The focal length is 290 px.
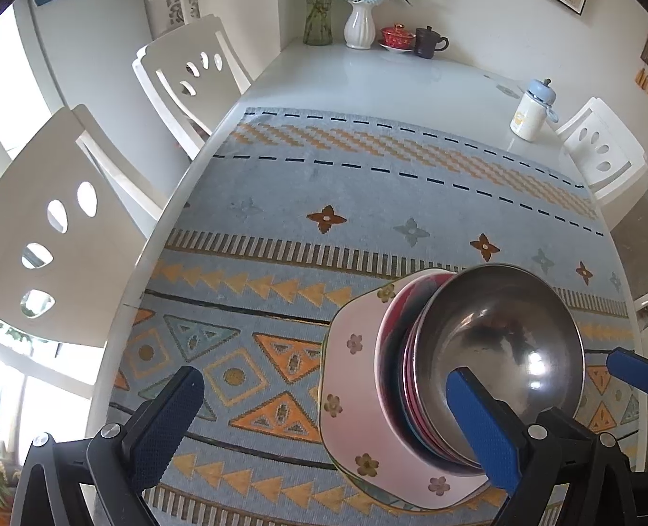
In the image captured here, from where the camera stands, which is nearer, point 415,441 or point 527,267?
point 415,441

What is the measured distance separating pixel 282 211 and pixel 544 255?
1.169ft

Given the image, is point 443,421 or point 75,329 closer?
point 443,421

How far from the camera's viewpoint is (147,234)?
16.89 inches

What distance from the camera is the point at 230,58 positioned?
2.061ft

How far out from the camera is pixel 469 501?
0.564ft

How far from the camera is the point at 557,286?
0.963 feet

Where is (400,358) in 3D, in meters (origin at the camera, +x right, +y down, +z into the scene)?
(0.041, 0.051, 0.147)

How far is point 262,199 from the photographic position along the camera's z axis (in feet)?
1.128

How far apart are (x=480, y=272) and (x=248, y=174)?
314mm

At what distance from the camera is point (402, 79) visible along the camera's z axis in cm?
57.7

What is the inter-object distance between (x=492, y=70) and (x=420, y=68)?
1.193 ft

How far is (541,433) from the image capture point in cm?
5.7

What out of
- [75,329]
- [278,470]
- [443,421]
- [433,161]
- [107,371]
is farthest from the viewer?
[433,161]

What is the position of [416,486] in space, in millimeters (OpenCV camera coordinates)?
(66, 154, 151)

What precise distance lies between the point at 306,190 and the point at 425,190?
0.157m

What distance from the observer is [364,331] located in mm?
214

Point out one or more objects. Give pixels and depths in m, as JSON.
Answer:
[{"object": "pink flowered plate", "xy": [354, 396], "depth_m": 0.188}, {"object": "steel bowl", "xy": [501, 348], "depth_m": 0.155}]
